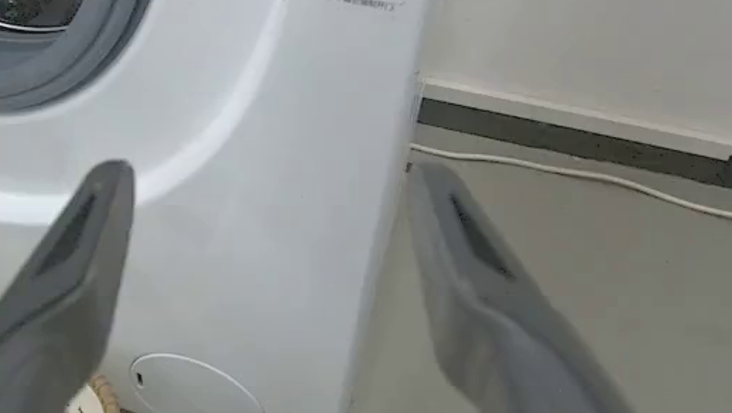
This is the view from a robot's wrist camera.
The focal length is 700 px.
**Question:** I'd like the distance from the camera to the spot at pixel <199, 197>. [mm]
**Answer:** Maybe 391 mm.

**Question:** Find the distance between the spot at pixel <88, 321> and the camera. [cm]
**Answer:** Estimated at 8.4 cm.

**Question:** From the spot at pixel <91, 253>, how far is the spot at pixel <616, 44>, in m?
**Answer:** ~0.859 m

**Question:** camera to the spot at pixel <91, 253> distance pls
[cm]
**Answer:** It's 8.6 cm away.

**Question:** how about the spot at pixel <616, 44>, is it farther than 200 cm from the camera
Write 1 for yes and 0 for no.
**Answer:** 0

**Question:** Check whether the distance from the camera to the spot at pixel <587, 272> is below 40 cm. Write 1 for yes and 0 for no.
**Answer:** 0

